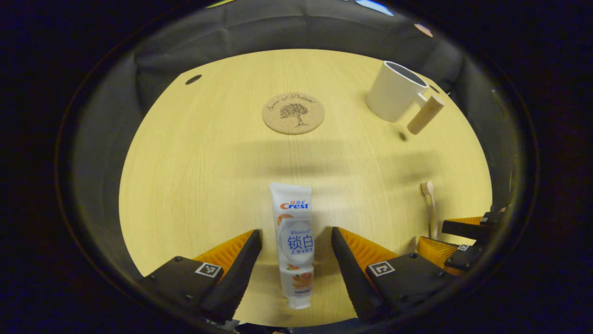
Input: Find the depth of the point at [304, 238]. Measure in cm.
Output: The camera is separated from the point at [304, 238] by 12.8cm.
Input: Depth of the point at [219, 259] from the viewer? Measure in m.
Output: The camera is separated from the point at [219, 259] by 0.083m.
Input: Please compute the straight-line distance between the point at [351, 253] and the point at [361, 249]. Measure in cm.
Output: From the point at [351, 253] to the point at [361, 249] it is 1.1cm.
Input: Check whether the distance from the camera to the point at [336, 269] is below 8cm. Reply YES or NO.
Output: NO
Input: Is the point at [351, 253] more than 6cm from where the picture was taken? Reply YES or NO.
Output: YES
